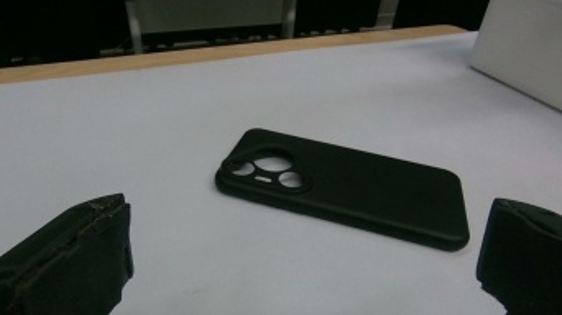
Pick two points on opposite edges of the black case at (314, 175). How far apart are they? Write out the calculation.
Physical span: about 16.0 cm
Edges: (229, 154), (466, 215)
Span in the image = sqrt((466 - 229)^2 + (215 - 154)^2) = 245 px
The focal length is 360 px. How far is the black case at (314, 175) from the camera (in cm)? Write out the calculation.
Distance from the camera = focal length * physical span / span in the image = 360 * 16.0 / 245 = 23.5 cm
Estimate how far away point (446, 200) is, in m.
0.235
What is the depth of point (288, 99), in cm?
35.3
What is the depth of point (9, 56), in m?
1.663
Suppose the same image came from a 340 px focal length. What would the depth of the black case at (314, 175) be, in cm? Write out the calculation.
Distance from the camera = focal length * physical span / span in the image = 340 * 16.0 / 245 = 22.2 cm
